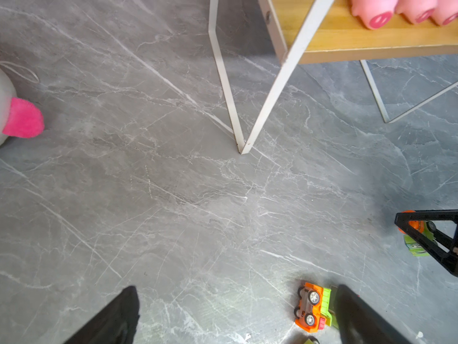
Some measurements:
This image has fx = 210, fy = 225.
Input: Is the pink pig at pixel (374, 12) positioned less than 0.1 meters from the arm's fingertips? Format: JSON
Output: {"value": false}
